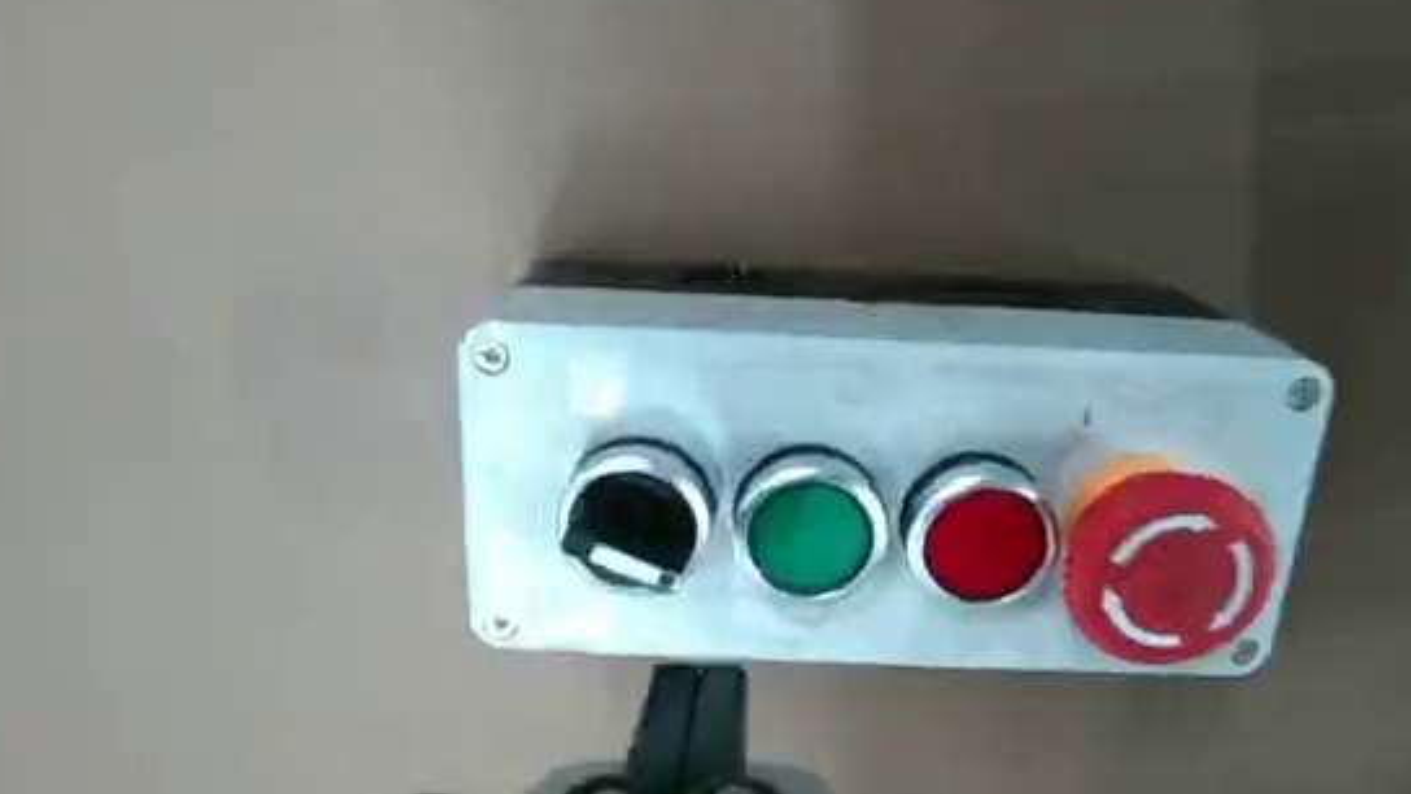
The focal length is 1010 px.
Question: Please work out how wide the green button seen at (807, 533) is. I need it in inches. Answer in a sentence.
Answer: The physical width of the green button seen at (807, 533) comes out to 0.9 in.

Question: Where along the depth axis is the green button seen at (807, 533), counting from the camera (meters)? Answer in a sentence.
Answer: Seen from the camera, the green button seen at (807, 533) lies at a depth of 0.191 m.

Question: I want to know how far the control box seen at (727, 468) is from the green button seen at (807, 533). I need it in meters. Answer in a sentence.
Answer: The actual distance between the control box seen at (727, 468) and the green button seen at (807, 533) is close to 0.020 m.

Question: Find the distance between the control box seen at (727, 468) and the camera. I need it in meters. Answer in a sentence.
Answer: The camera is separated from the control box seen at (727, 468) by 0.196 m.

